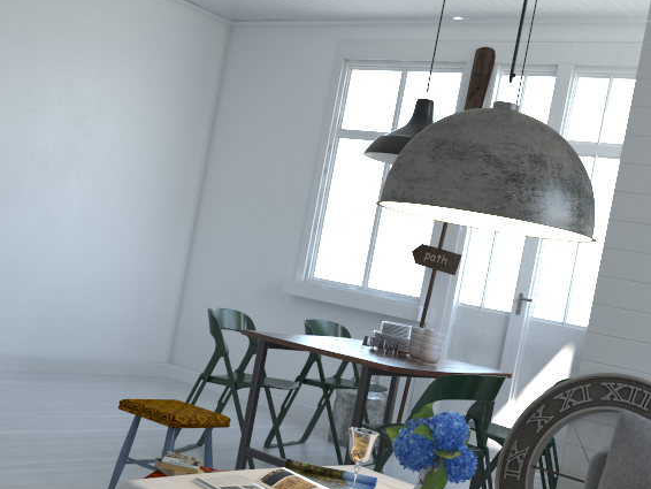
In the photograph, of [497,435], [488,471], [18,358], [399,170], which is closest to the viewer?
[399,170]

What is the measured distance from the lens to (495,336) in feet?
27.2

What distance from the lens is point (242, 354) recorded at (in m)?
9.78

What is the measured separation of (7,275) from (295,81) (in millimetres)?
3264

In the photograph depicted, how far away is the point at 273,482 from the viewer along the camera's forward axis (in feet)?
9.76

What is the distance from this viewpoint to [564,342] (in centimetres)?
794

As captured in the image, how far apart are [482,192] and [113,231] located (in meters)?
7.40

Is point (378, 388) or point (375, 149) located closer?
point (375, 149)

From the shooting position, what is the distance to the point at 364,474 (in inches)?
137

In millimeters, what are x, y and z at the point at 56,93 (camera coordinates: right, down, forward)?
(-2333, -1307, 8838)

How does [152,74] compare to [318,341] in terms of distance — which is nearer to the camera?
[318,341]

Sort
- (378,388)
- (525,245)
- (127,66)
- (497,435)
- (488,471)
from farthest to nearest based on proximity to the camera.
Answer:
(127,66), (525,245), (378,388), (497,435), (488,471)

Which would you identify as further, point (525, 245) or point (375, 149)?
point (525, 245)

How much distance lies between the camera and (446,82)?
8.90 meters

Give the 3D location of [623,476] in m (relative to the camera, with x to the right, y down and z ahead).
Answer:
(1.30, 1.02, 4.47)

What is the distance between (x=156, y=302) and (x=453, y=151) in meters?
7.81

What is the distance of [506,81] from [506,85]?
0.04 m

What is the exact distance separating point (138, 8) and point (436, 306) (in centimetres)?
388

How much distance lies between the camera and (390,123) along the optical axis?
9.19 meters

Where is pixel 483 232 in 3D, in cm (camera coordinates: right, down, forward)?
(130, -9, 849)

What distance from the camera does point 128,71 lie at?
944 centimetres

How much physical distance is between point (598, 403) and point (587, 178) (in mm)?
2762

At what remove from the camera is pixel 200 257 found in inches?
404
